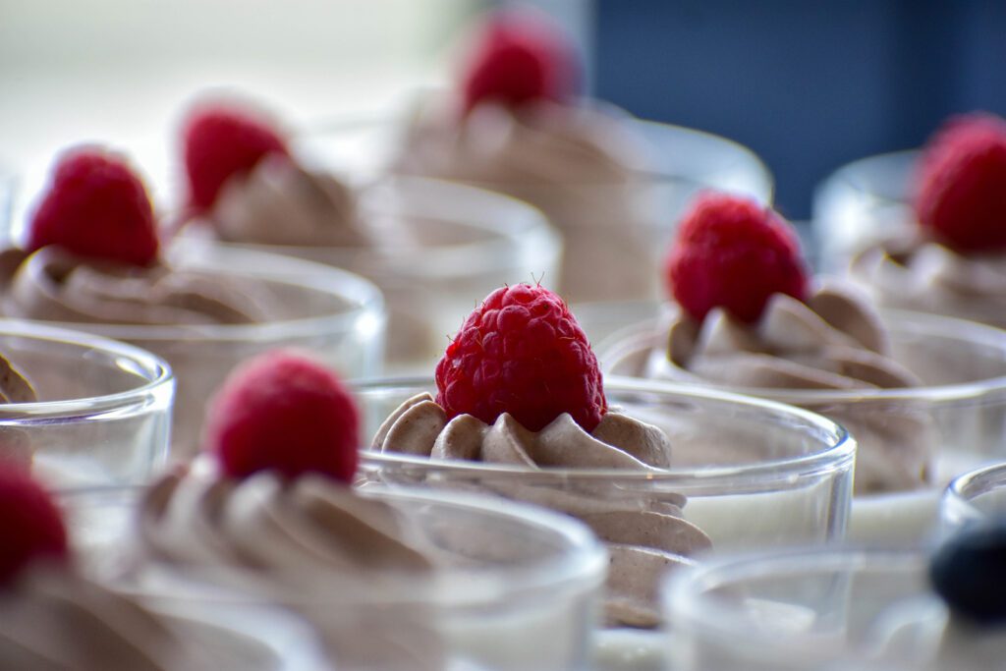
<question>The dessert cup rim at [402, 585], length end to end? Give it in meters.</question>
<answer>0.063 m</answer>
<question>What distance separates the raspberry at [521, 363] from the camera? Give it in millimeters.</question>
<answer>343 mm</answer>
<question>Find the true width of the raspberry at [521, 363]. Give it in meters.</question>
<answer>0.023 m</answer>
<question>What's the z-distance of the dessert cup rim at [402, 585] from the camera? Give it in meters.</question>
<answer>0.273 m</answer>
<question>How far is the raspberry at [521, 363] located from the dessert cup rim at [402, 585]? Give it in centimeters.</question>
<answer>7.6 cm</answer>
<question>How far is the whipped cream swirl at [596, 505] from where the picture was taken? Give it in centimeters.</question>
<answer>30.9 cm</answer>
